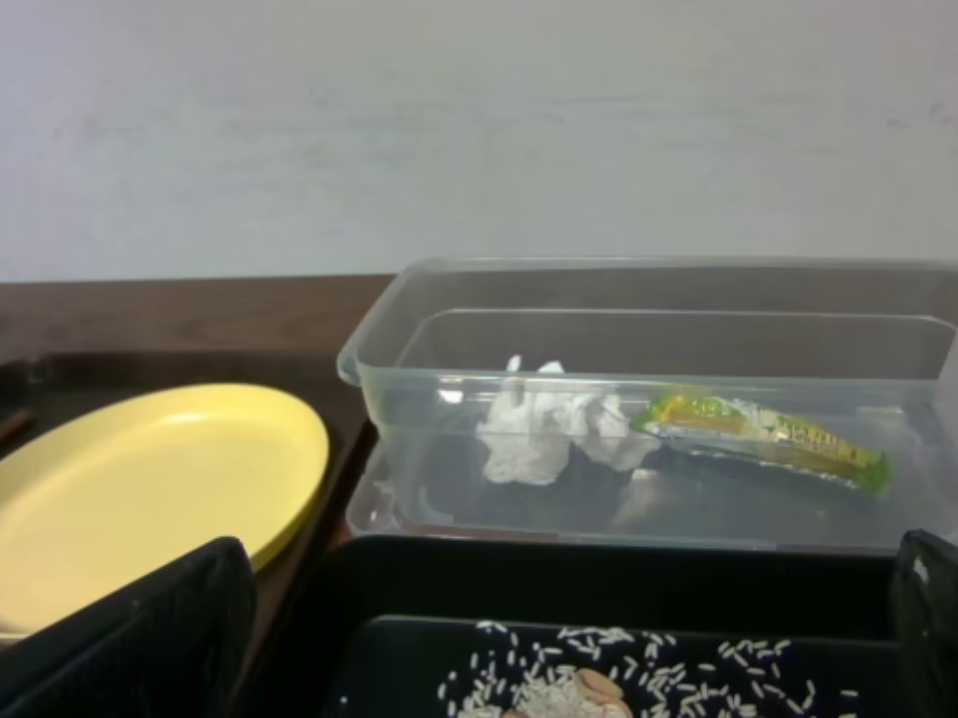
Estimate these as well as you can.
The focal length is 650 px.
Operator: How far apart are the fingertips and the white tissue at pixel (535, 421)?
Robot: 19.2 centimetres
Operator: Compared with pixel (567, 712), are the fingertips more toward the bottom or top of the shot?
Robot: top
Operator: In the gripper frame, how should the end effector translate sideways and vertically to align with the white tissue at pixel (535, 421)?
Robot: 1.1 centimetres to the left, 7.4 centimetres down
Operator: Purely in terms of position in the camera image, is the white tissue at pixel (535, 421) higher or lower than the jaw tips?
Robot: higher
